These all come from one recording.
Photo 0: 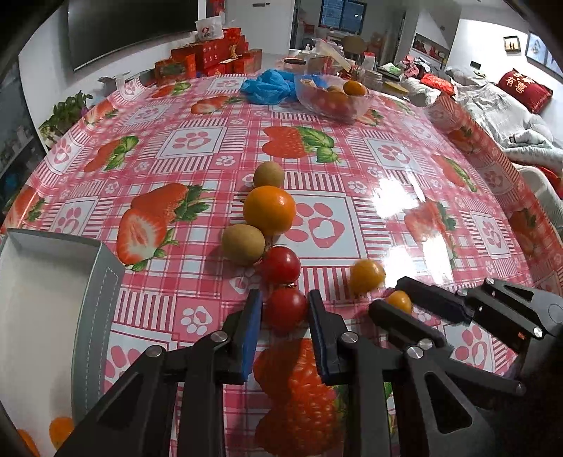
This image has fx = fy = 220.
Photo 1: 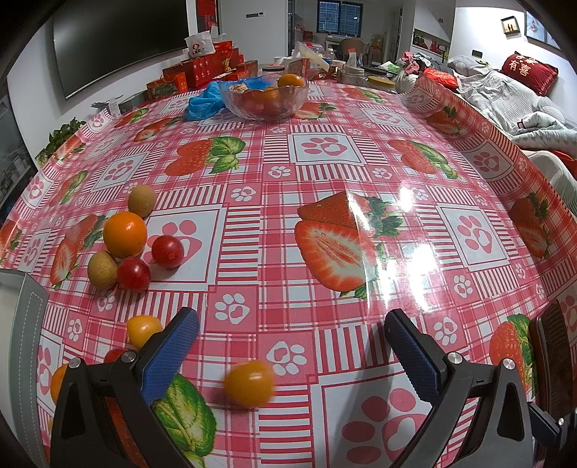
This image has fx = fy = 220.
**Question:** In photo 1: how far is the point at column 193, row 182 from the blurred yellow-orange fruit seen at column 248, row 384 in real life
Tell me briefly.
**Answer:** Roughly 174 mm.

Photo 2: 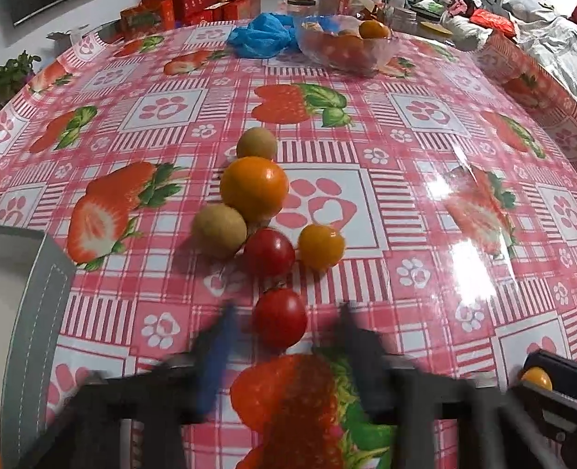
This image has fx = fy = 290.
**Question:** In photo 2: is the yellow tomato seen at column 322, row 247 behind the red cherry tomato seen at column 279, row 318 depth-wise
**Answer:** Yep

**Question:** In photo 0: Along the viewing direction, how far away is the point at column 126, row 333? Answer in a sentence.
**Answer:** I'd estimate 105 mm.

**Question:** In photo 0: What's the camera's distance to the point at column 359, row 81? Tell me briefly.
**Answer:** About 730 mm.

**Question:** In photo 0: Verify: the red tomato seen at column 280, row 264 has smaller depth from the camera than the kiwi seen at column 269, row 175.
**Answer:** Yep

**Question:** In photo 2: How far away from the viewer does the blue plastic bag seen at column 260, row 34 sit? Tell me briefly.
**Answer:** 294 mm or so.

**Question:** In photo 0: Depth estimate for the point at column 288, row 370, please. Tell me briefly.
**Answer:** 108 mm, roughly.

